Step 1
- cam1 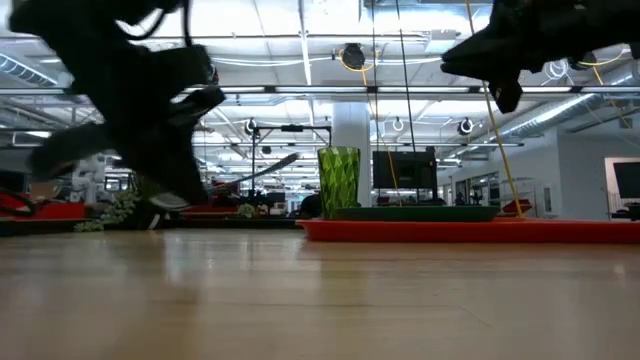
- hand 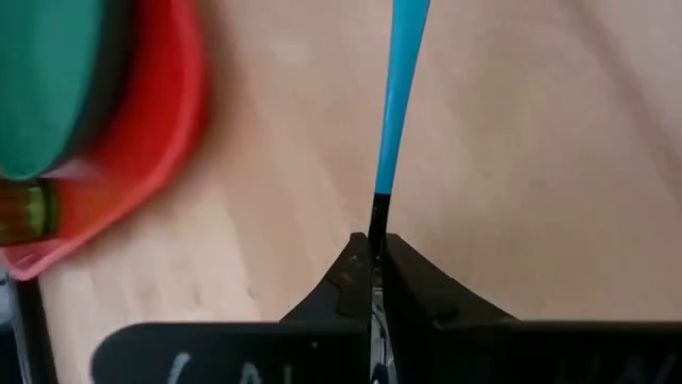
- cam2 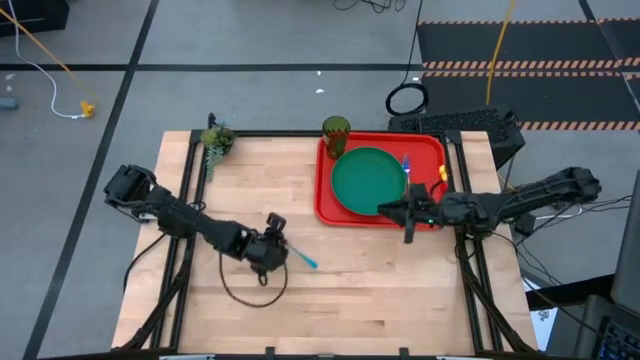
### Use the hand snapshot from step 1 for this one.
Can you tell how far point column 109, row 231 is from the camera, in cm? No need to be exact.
I'd estimate 29 centimetres.

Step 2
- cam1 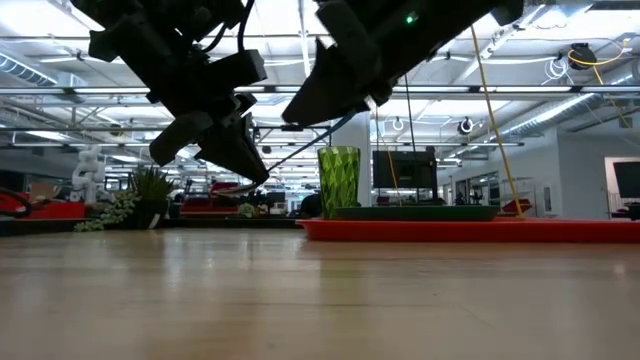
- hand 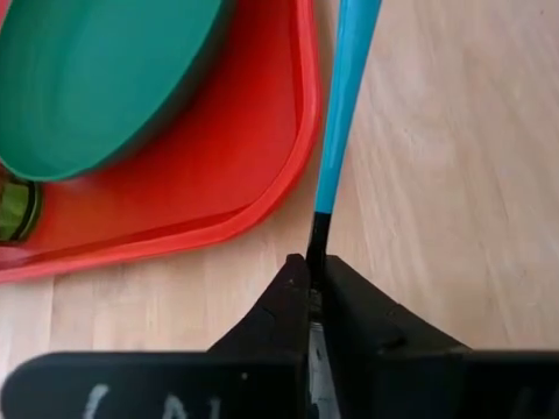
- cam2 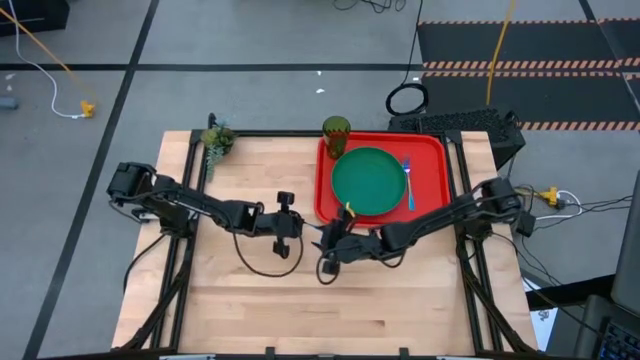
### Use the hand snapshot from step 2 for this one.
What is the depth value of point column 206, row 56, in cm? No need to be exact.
It's roughly 21 centimetres from the lens.

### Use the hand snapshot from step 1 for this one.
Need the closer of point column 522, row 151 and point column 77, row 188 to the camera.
I'd say point column 522, row 151.

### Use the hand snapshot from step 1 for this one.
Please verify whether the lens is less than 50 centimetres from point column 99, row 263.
Yes

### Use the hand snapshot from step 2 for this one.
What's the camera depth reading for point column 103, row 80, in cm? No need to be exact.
It's about 30 centimetres away.

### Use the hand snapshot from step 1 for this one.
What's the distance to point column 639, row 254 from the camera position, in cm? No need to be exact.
Point column 639, row 254 sits about 11 centimetres away.

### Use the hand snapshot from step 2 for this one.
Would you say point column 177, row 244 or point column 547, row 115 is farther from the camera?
Point column 177, row 244 is farther.

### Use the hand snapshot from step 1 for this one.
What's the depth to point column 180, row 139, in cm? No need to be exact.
Approximately 19 centimetres.

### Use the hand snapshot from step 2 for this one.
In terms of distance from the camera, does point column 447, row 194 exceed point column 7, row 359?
No

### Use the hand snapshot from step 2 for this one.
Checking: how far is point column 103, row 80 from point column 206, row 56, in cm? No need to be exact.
I'd say 14 centimetres.

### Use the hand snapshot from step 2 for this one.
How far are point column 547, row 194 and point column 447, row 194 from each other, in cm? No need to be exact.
Approximately 4 centimetres.

